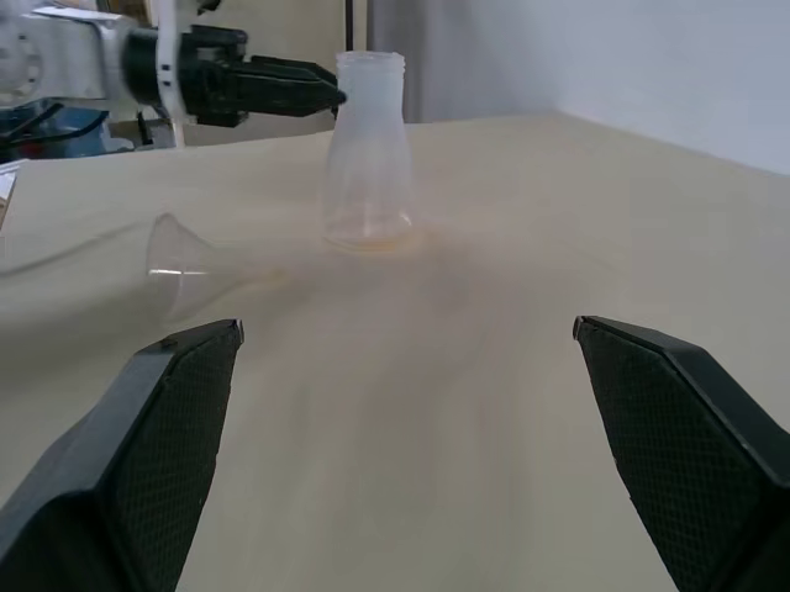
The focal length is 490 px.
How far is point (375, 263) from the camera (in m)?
0.371
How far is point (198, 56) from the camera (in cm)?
28.4
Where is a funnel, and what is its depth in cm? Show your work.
Position in the image: (368, 191)
Opposite edges: (369, 52), (369, 249)
Size in the image = 249 - 52 = 197 px
True size: about 13.8 cm
Depth = focal length * true size / size in the image = 490 * 13.8 / 197 = 34.3 cm
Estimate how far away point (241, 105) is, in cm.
29.5
